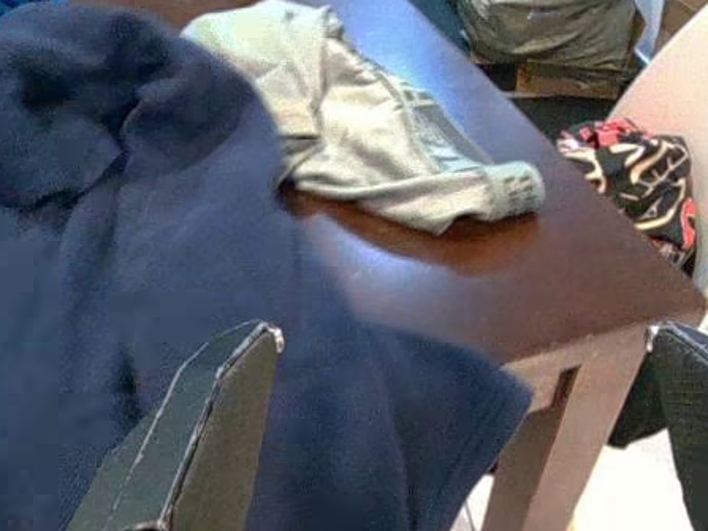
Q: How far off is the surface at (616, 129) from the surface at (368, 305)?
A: 43 cm
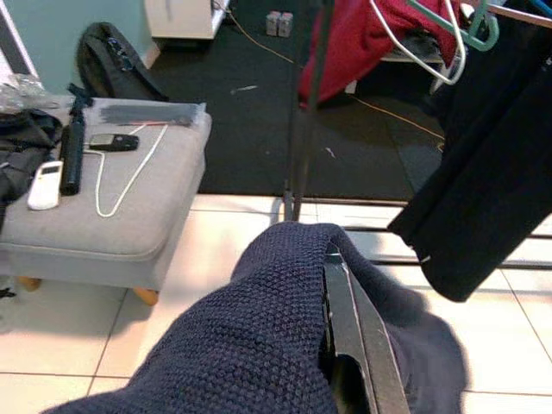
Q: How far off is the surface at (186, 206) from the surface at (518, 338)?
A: 91 cm
